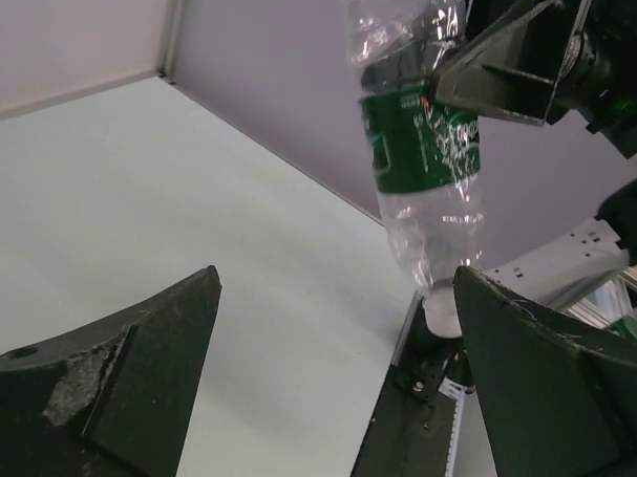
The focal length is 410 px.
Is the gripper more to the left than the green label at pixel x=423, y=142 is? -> yes
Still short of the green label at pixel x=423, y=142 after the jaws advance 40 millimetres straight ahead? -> yes
